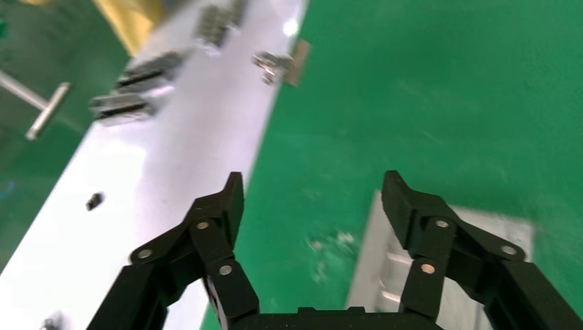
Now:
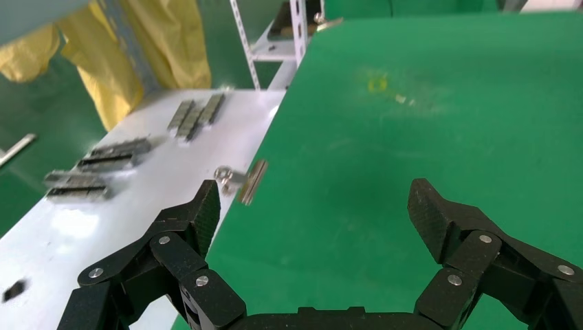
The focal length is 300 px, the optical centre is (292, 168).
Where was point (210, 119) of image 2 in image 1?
[235, 21]
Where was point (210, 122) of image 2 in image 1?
[236, 25]
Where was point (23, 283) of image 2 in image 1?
[99, 195]
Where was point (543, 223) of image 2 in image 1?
out of view
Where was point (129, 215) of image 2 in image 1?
[175, 127]
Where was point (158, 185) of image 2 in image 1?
[196, 95]
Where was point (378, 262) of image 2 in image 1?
[445, 120]
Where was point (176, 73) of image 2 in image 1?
out of view
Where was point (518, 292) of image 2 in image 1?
on the gripper
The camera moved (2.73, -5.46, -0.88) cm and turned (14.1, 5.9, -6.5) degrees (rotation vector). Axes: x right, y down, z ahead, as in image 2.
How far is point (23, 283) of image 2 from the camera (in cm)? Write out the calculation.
In image 1: (99, 195)
Lens distortion: small
With the camera's turn undone = (99, 195) rotated by (-14.1, -5.9, 6.5) degrees = (35, 250)
Shift in y = 250 - 283 = -33 px
Pixels from centre = 250 - 168 = 82 px
Depth = (focal length * move down - pixels from centre * move ahead) / shift = (300 * (-5.46) - 82 * (-0.88)) / (-33) = (-1638 - (-72.16)) / (-33) = -1565.84 / (-33) = 47.4 cm
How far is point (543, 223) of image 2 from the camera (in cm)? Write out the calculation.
In image 1: out of view, so can't triangulate
Estimated depth ≈ 31.3 cm
